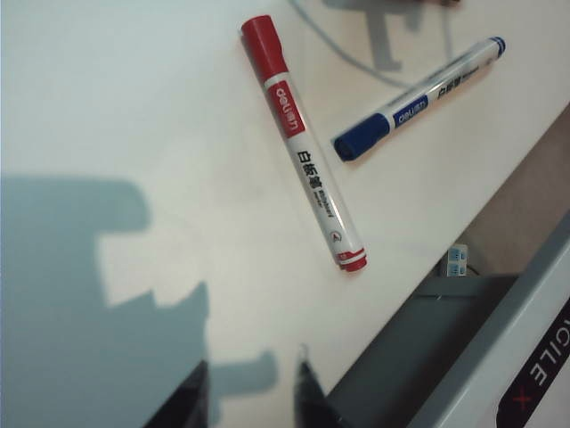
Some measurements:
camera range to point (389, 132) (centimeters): 23.7
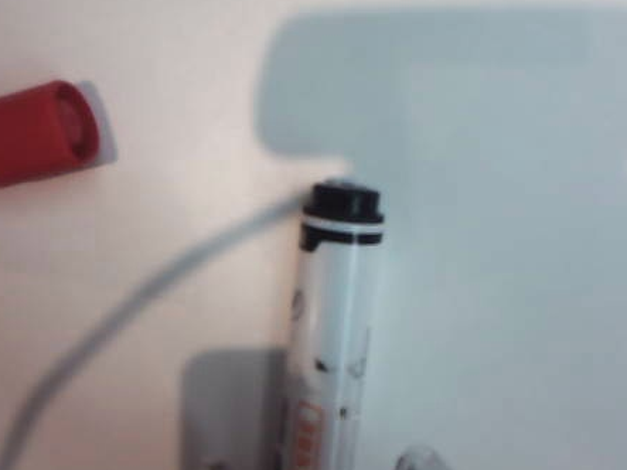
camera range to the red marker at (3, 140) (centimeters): 11.7
